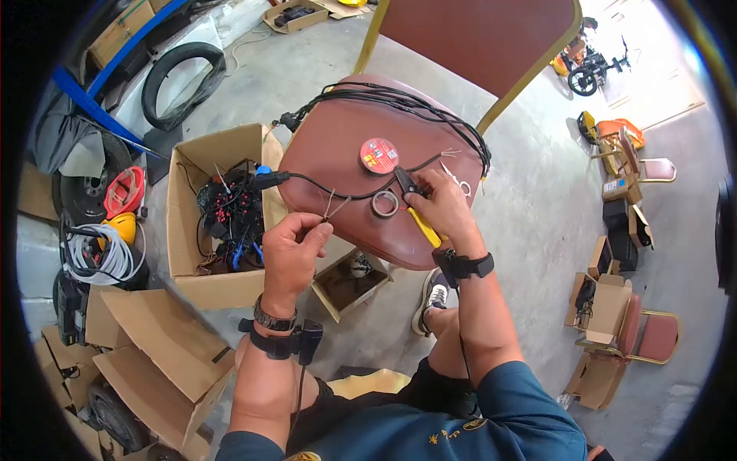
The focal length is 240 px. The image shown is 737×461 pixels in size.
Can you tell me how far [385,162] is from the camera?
419mm

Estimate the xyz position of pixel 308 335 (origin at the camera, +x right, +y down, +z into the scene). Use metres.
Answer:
(-0.095, 0.146, 0.309)

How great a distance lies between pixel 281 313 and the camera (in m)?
0.270

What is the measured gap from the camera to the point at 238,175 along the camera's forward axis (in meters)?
0.704

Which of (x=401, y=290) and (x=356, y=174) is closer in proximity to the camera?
(x=356, y=174)

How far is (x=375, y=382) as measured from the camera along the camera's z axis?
560mm

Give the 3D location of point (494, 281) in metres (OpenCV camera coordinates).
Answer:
(0.188, 0.073, 0.330)

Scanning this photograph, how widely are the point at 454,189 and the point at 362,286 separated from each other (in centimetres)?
59.7

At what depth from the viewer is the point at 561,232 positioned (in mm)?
1111

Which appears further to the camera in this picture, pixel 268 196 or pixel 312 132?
pixel 268 196

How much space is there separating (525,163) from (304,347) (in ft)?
4.461

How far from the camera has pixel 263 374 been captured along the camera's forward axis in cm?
25.4

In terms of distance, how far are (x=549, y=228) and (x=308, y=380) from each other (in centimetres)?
137.5

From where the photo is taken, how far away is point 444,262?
1.326 feet

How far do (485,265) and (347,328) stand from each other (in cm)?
62.9

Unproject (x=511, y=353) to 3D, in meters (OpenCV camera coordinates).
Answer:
(0.207, 0.181, 0.280)

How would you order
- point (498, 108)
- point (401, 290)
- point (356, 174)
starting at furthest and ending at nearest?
point (401, 290) > point (498, 108) > point (356, 174)

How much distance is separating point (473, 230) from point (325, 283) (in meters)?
0.627

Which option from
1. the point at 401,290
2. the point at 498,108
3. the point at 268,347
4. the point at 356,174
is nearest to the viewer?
the point at 268,347

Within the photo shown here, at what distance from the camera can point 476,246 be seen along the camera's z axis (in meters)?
0.337

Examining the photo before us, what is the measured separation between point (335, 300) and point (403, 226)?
1.785ft

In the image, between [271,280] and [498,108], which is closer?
[271,280]

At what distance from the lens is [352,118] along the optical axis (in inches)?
17.22
